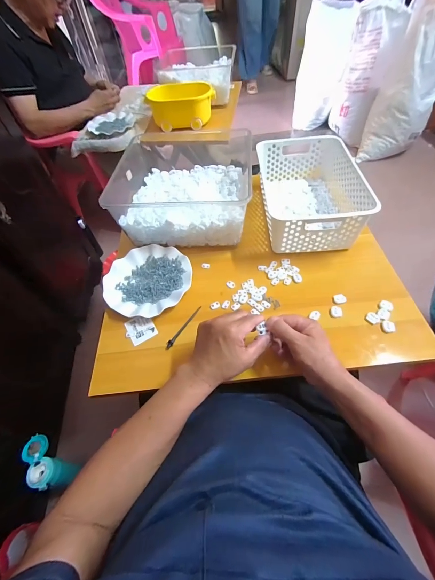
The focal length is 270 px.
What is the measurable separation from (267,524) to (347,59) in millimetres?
2148

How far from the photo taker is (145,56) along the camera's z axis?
2.097 m

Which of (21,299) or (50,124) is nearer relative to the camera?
(21,299)

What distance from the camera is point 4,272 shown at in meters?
0.681

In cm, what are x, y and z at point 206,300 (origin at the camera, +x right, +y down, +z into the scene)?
(-2.2, 2.1, 53.5)

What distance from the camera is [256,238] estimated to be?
24.78 inches

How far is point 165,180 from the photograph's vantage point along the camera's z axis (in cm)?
71.6

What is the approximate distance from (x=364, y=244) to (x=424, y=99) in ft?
4.612

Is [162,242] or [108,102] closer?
[162,242]

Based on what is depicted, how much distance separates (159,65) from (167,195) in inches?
87.74

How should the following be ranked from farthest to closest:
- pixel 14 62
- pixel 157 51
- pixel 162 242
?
pixel 157 51, pixel 14 62, pixel 162 242

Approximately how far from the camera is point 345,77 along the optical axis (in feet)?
5.257

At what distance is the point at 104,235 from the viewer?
1434mm

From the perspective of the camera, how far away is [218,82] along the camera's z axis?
1.050 meters

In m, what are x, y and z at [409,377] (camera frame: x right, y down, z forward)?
(0.612, 0.278, 0.851)

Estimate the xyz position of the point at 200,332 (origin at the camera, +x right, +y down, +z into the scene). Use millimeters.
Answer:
(-25, 64, 399)

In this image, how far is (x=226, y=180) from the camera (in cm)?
72.0

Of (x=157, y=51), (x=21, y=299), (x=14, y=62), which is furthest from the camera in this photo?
(x=157, y=51)

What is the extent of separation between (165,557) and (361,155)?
2.033 m

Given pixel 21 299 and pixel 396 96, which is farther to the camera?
pixel 396 96

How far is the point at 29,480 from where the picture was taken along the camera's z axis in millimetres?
617

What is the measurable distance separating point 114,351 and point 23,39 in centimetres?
128.9

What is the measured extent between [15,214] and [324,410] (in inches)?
35.69
